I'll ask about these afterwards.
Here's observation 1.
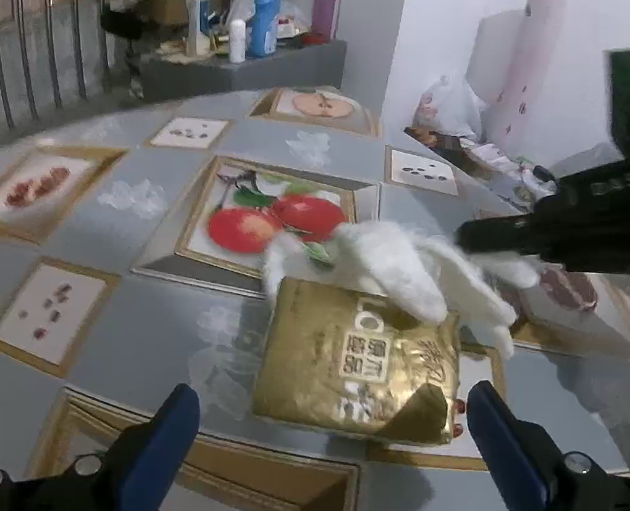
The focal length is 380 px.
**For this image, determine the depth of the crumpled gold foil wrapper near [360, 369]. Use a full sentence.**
The z-distance from the camera to the crumpled gold foil wrapper near [360, 369] is 125 mm.

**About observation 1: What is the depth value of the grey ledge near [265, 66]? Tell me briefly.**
The grey ledge near [265, 66] sits 836 mm from the camera.

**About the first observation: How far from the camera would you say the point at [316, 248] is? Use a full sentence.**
From the look of it, the point at [316, 248] is 221 mm from the camera.

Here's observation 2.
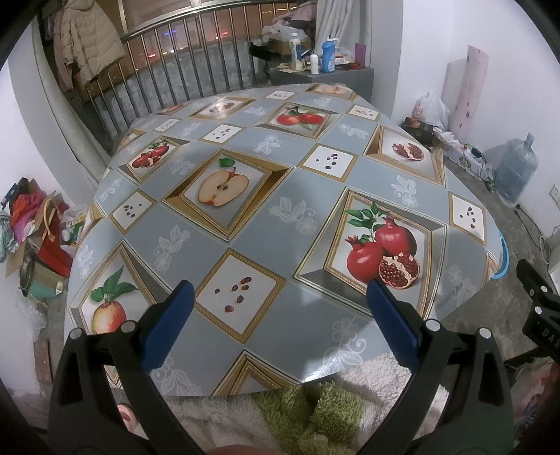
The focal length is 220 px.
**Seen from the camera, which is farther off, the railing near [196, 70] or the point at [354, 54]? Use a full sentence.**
Comparing the point at [354, 54] and the railing near [196, 70], the more distant object is the railing near [196, 70].

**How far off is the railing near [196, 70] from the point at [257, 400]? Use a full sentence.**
The vector from the point at [257, 400] to the railing near [196, 70] has a length of 2502 mm.

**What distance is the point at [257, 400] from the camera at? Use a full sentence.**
The point at [257, 400] appears at a camera distance of 134 mm.

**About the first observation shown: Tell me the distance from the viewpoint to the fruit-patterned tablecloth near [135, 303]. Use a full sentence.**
The fruit-patterned tablecloth near [135, 303] appears at a camera distance of 178 mm.

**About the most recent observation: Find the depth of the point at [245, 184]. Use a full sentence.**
In camera coordinates, the point at [245, 184] has a depth of 268 mm.

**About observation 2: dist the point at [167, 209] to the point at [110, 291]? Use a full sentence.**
The vector from the point at [167, 209] to the point at [110, 291] has a length of 130 mm.

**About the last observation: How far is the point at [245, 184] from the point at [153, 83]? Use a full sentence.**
The point at [153, 83] lies at a distance from the point at [245, 184] of about 2326 mm.

